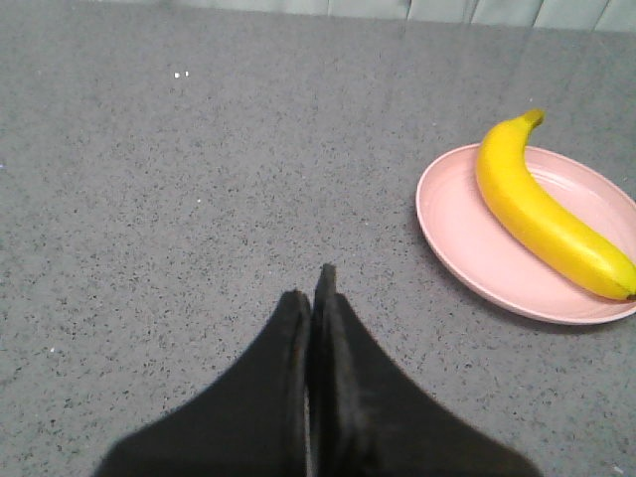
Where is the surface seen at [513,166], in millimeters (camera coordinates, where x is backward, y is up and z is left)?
(-419, 43, -166)

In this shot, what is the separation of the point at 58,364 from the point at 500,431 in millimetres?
289

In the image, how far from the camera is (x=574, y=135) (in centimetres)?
54.2

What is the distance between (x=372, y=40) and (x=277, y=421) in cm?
66.6

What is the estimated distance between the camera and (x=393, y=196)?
1.485 ft

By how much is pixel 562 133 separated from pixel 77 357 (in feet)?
1.689

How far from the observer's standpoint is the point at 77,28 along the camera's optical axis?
2.103 ft

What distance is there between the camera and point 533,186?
15.99 inches

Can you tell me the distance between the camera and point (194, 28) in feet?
2.167

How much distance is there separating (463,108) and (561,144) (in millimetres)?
112

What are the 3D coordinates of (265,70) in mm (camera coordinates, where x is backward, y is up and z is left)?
(-597, 179, 65)

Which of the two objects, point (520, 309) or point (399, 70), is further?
point (399, 70)

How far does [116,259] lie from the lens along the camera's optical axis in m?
0.384

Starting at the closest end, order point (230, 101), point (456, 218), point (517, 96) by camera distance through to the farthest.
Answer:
1. point (456, 218)
2. point (230, 101)
3. point (517, 96)

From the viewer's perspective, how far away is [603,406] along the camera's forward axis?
0.325 m

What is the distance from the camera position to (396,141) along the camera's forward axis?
0.512 m

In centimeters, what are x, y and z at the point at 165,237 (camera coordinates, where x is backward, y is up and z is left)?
(-40.3, -1.7, 12.6)

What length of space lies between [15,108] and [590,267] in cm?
55.9

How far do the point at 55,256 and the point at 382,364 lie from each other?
0.366m

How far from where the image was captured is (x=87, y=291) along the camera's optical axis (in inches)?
14.27

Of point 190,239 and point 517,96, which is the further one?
point 517,96

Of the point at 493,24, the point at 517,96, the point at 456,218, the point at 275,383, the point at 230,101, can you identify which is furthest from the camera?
the point at 493,24

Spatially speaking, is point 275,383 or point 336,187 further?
point 336,187
